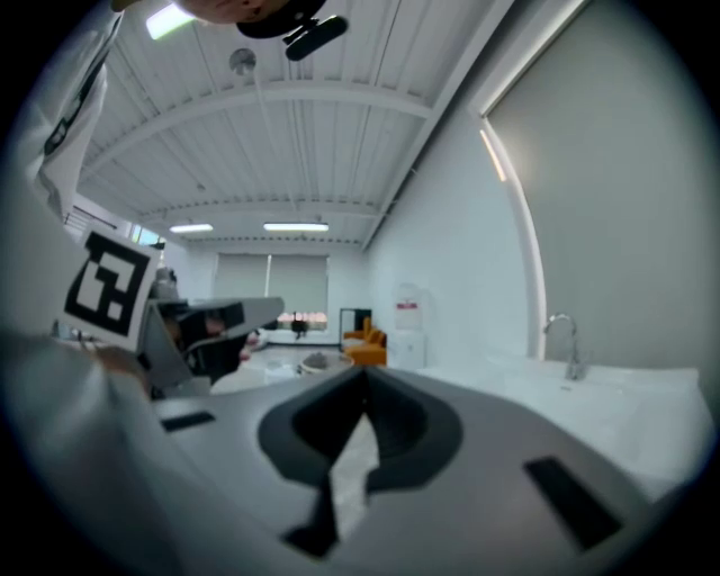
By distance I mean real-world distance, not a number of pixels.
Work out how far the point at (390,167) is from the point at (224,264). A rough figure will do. 5.1 meters
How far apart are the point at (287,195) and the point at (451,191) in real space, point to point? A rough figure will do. 2.5 meters
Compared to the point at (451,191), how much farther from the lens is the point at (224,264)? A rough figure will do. 3.0 meters
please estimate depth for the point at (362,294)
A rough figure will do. 4.7 meters
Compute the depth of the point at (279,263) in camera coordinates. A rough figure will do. 4.5 meters
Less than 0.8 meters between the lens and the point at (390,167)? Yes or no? no
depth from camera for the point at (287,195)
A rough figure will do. 2.5 meters
